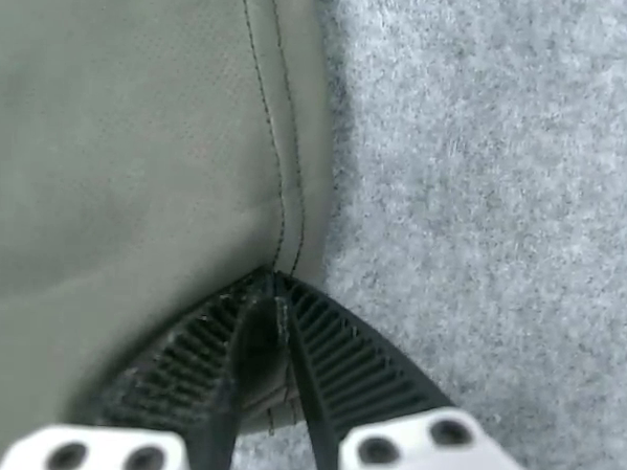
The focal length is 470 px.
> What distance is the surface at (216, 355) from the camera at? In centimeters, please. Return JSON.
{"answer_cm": 9.9}
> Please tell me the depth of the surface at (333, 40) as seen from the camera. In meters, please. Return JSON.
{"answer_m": 0.135}
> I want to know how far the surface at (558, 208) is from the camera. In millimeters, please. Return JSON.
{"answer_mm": 150}
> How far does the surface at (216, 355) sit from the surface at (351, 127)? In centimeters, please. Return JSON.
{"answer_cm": 7.4}
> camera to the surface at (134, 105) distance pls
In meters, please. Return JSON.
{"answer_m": 0.119}
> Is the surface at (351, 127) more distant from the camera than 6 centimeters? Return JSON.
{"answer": true}
